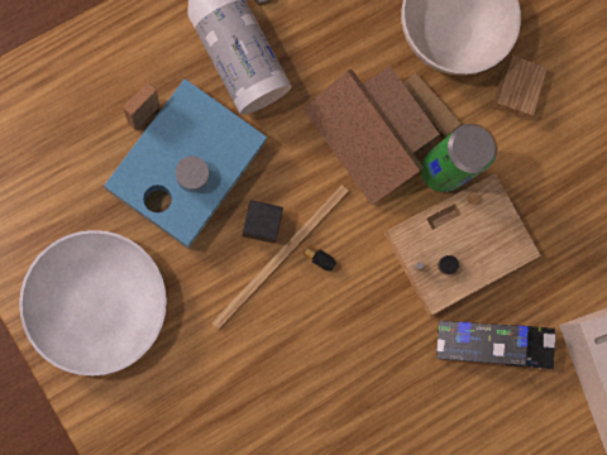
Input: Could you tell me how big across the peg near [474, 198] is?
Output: about 1.3 cm
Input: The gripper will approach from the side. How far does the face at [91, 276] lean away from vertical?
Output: about 90°
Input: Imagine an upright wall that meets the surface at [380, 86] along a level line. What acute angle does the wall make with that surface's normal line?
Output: about 0°
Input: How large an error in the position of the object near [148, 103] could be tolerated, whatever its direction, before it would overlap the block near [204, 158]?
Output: about 1.0 cm
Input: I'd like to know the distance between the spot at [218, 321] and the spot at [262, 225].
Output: about 12.0 cm
